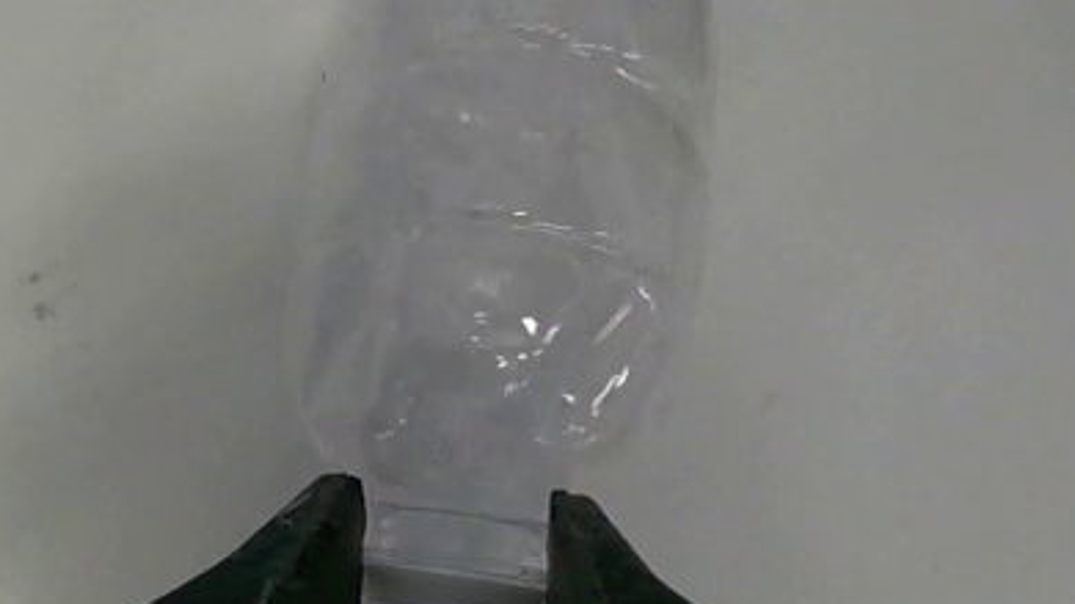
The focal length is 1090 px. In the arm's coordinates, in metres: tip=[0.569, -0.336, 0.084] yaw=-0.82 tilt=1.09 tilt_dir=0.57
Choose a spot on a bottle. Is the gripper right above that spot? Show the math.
Bottle: at (505, 166)
Going straight down, the gripper lands at: (367, 524)
Gap right in the image: about 0.017 m
Gap up in the image: about 0.062 m
Image right, in the arm's axes = (cos(yaw), sin(yaw)) = (cos(-0.82), sin(-0.82)) = (0.682, -0.731)
Image up, in the arm's axes = (-sin(yaw), cos(yaw)) = (0.731, 0.682)
Move = gap right * image right + gap up * image up = 0.017 * (0.682, -0.731) + 0.062 * (0.731, 0.682) = (0.057, 0.030) m
Target = tip + move = (0.569, -0.336) + (0.057, 0.030) = (0.626, -0.306) m
Distance to move = sqrt(0.057^2 + 0.030^2) = 0.064 m
Lined up (within 0.02 m)? 0.064 >= 0.02, so no
